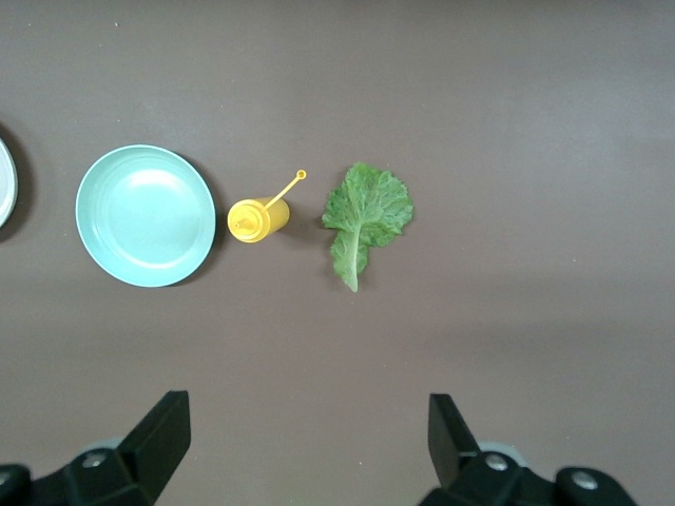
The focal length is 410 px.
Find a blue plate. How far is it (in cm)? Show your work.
Position in the image: (143, 206)
Endpoints: (145, 146), (145, 286)
Apparent size = 286 − 146 = 140 px
True size ≈ 19.7 cm
Depth = focal length × true size / apparent size = 410 × 19.7 / 140 = 57.7 cm
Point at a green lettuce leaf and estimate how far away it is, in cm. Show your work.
Position in the image: (369, 210)
Endpoints: (332, 256), (394, 177)
Apparent size = √((394 − 332)² + (256 − 177)²) = 100 px
True size ≈ 13.8 cm
Depth = focal length × true size / apparent size = 410 × 13.8 / 100 = 56.6 cm
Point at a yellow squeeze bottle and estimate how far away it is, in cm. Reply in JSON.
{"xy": [254, 218], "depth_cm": 43.3}
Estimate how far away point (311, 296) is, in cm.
60.3
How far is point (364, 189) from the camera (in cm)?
55.7
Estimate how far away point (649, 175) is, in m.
0.56
